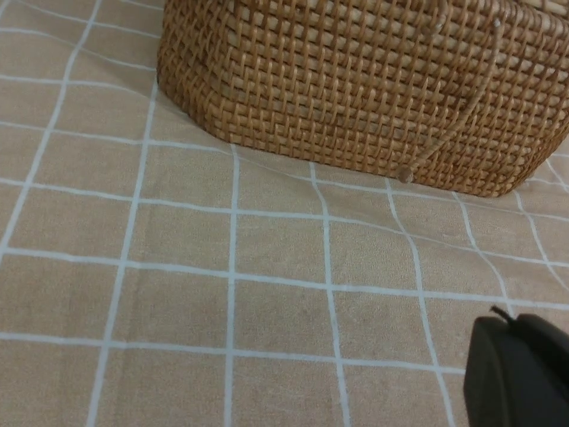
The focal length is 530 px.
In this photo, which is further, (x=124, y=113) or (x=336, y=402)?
(x=124, y=113)

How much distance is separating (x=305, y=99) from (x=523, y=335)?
0.662 ft

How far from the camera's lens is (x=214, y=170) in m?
0.300

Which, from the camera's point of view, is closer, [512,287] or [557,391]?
[557,391]

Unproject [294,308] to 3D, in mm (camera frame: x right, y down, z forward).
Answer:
(5, 44, 249)

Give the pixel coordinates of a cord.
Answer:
[452,128]

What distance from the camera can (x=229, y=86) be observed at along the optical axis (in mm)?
282

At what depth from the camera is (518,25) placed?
25.7 cm

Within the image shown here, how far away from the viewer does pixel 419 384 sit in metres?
0.238

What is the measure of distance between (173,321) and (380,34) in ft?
0.543

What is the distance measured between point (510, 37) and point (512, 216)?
0.442 feet

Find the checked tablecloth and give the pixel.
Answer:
(153, 273)

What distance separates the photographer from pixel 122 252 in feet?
0.801

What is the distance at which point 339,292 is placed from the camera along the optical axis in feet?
0.864

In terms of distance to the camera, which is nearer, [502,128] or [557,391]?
[557,391]

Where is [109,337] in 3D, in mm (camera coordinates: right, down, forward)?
(-69, 49, 213)

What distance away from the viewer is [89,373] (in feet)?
0.660

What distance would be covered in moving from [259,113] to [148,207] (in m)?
0.078

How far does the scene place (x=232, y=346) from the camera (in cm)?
22.5
